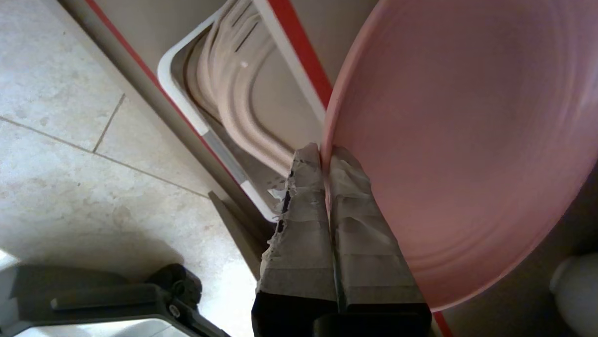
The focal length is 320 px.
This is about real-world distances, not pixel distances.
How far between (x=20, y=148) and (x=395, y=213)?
60.7 centimetres

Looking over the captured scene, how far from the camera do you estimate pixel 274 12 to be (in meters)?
0.140

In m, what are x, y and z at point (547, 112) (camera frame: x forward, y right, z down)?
(0.195, 0.152, -0.034)

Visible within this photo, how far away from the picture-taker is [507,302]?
0.370 metres

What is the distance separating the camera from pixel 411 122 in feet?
0.558

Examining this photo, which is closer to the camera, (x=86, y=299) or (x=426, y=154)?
(x=426, y=154)

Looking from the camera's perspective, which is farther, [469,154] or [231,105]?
[231,105]

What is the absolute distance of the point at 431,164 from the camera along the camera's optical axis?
18.6 cm

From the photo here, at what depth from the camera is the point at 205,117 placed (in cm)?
35.7

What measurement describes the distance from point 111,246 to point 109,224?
0.049 meters

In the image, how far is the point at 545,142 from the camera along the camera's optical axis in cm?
20.0

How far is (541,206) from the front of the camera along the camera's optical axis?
0.655ft

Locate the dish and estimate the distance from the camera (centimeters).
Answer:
[463, 142], 19.0 centimeters

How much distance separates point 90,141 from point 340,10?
0.557 metres

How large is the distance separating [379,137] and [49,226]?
64.8 centimetres

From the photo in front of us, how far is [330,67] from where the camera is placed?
0.159 meters

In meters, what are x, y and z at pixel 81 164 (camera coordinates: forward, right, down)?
(0.558, -0.385, -0.007)

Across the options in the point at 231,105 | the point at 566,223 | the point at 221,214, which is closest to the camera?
the point at 231,105
